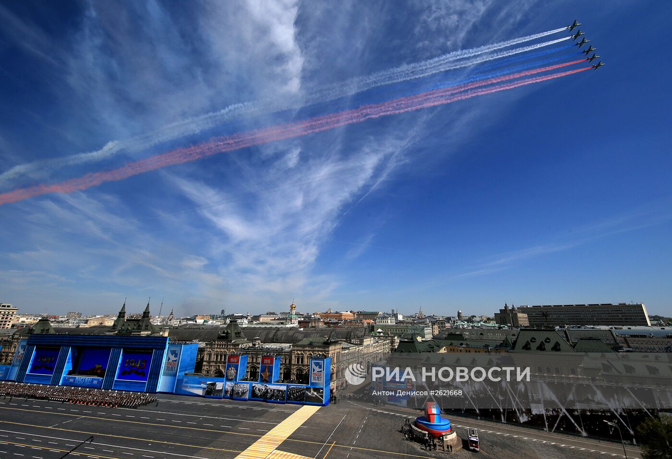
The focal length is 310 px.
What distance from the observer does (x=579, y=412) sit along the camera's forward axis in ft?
206

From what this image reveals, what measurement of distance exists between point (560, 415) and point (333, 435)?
45722mm

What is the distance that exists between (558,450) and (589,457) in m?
3.73

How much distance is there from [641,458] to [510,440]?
1637 cm

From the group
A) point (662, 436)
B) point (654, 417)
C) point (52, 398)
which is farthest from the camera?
point (52, 398)

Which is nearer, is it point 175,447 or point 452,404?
point 175,447

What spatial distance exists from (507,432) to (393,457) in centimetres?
2591

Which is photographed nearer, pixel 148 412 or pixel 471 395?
pixel 148 412

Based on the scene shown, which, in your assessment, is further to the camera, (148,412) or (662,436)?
(148,412)

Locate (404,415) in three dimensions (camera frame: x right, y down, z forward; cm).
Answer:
(1415, 3844, 6391)

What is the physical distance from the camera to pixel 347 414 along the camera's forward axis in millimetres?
63000

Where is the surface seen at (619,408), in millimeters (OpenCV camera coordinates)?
(56678, 35741, 61656)

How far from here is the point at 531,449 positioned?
1885 inches

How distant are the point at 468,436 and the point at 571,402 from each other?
1289 inches

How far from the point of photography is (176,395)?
7625 cm

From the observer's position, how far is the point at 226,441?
47.3m

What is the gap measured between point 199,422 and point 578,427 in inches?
2810

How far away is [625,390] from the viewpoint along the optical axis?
6316 cm

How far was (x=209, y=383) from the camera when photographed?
74938 millimetres

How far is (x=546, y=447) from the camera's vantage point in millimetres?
48781

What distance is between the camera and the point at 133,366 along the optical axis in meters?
78.8

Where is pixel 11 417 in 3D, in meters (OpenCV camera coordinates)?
(-59.97, 34.71, 57.12)

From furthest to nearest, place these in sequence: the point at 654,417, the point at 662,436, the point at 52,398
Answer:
1. the point at 52,398
2. the point at 654,417
3. the point at 662,436
